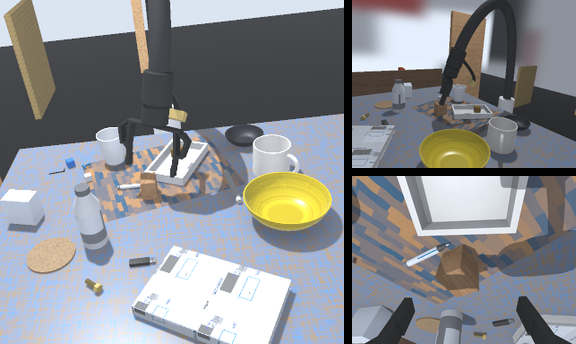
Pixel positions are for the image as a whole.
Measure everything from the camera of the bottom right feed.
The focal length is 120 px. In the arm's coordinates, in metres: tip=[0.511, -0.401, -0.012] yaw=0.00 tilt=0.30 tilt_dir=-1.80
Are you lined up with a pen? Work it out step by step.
Pen: at (424, 255)
Spot straight below the gripper: (466, 285)
Error right in the image ≈ -0.062 m
Error up in the image ≈ 0.012 m
Image right, in the arm's axes = (cos(yaw), sin(yaw)) = (cos(0.00), sin(0.00)) = (1.000, 0.000)
Image up, in the arm's axes = (-sin(yaw), cos(yaw)) = (0.000, 1.000)
Move = error right × image right + error up × image up = -0.062 × (1.000, 0.000) + 0.012 × (0.000, 1.000) = (-0.062, 0.012) m
Goal = tip + move = (0.511, -0.401) + (-0.062, 0.012) = (0.449, -0.389) m
Distance to move = √((-0.062)² + 0.012²) = 0.063 m
Lined up (within 0.02 m)? 0.063 ≥ 0.02, so no
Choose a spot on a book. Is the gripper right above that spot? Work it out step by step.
Book: at (557, 325)
Spot straight below the gripper: (466, 285)
Error right in the image ≈ 0.190 m
Error up in the image ≈ -0.156 m
Image right, in the arm's axes = (cos(yaw), sin(yaw)) = (cos(0.00), sin(0.00)) = (1.000, 0.000)
Image up, in the arm's axes = (-sin(yaw), cos(yaw)) = (0.000, 1.000)
Move = error right × image right + error up × image up = 0.190 × (1.000, 0.000) + (-0.156) × (0.000, 1.000) = (0.190, -0.156) m
Goal = tip + move = (0.511, -0.401) + (0.190, -0.156) = (0.701, -0.557) m
Distance to move = √(0.190² + (-0.156)²) = 0.246 m
Lined up (within 0.02 m)? 0.246 ≥ 0.02, so no
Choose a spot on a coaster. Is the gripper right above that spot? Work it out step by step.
Coaster: at (428, 324)
Spot straight below the gripper: (466, 285)
Error right in the image ≈ -0.110 m
Error up in the image ≈ -0.244 m
Image right, in the arm's axes = (cos(yaw), sin(yaw)) = (cos(0.00), sin(0.00)) = (1.000, 0.000)
Image up, in the arm's axes = (-sin(yaw), cos(yaw)) = (0.000, 1.000)
Move = error right × image right + error up × image up = -0.110 × (1.000, 0.000) + (-0.244) × (0.000, 1.000) = (-0.110, -0.244) m
Goal = tip + move = (0.511, -0.401) + (-0.110, -0.244) = (0.401, -0.645) m
Distance to move = √((-0.110)² + (-0.244)²) = 0.268 m
Lined up (within 0.02 m)? 0.268 ≥ 0.02, so no
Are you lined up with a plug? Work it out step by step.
Plug: at (503, 322)
Spot straight below the gripper: (466, 285)
Error right in the image ≈ 0.088 m
Error up in the image ≈ -0.195 m
Image right, in the arm's axes = (cos(yaw), sin(yaw)) = (cos(0.00), sin(0.00)) = (1.000, 0.000)
Image up, in the arm's axes = (-sin(yaw), cos(yaw)) = (0.000, 1.000)
Move = error right × image right + error up × image up = 0.088 × (1.000, 0.000) + (-0.195) × (0.000, 1.000) = (0.088, -0.195) m
Goal = tip + move = (0.511, -0.401) + (0.088, -0.195) = (0.599, -0.596) m
Distance to move = √(0.088² + (-0.195)²) = 0.214 m
Lined up (within 0.02 m)? 0.214 ≥ 0.02, so no
